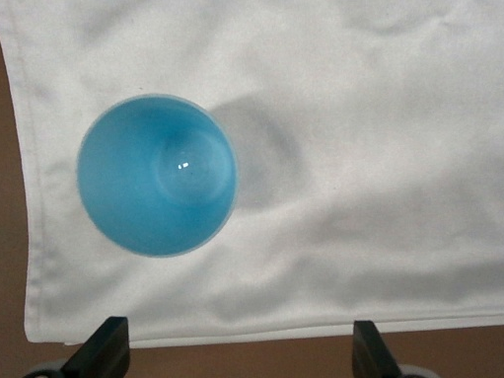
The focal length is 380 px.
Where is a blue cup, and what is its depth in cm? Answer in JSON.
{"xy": [158, 176], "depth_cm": 25.8}
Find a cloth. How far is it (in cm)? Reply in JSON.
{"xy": [391, 92], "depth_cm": 25.0}
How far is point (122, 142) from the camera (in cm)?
21.0
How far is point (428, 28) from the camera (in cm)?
24.5
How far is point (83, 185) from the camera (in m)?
0.18
